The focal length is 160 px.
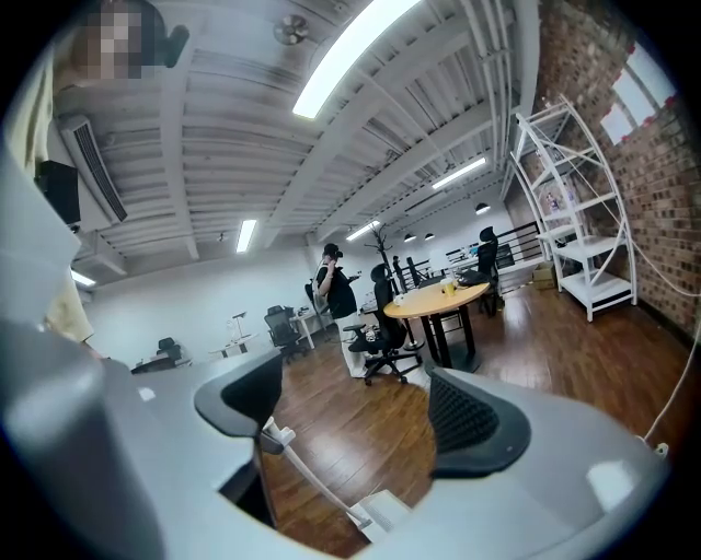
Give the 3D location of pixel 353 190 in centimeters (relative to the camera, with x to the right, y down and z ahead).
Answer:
(4.2, -183.6, 336.6)

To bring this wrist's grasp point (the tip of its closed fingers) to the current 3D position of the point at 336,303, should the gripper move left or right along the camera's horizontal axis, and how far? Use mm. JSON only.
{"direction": "left", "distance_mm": 150}

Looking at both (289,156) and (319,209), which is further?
(319,209)

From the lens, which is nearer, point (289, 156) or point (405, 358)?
point (405, 358)

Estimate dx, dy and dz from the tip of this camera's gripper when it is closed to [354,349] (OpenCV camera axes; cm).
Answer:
(3.8, 70.8, 150.1)

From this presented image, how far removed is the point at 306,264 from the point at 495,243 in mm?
4386

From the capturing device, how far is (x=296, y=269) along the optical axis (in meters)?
4.46

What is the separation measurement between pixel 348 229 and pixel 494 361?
5020 mm

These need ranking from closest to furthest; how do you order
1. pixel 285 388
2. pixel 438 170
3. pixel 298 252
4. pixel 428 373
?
pixel 428 373, pixel 285 388, pixel 438 170, pixel 298 252

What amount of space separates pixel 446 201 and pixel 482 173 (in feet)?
4.20

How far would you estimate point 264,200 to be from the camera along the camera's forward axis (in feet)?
8.51

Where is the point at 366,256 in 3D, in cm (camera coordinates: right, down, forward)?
(54.0, -67.5, 588.6)

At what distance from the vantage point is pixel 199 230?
2.43 m

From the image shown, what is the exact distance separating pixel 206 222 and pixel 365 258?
467.1cm

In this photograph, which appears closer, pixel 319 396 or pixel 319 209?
pixel 319 396

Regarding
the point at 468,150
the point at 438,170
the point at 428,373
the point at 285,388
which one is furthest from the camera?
the point at 438,170

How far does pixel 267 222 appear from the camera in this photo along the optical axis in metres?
3.30

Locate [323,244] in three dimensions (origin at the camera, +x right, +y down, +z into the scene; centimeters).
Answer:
(-86.5, -96.6, 508.8)

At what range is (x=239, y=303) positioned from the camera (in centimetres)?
327.2

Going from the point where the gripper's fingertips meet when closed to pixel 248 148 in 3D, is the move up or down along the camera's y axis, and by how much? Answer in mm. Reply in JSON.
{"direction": "up", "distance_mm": 1545}

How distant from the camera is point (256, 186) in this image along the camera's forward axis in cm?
216.8

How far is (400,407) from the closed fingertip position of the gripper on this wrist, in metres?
1.46

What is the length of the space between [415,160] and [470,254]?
7.138 ft

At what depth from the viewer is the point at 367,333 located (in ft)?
5.29

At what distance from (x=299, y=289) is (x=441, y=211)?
460.5 centimetres

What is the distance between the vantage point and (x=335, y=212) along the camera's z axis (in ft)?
13.26

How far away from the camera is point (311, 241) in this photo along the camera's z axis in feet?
15.81
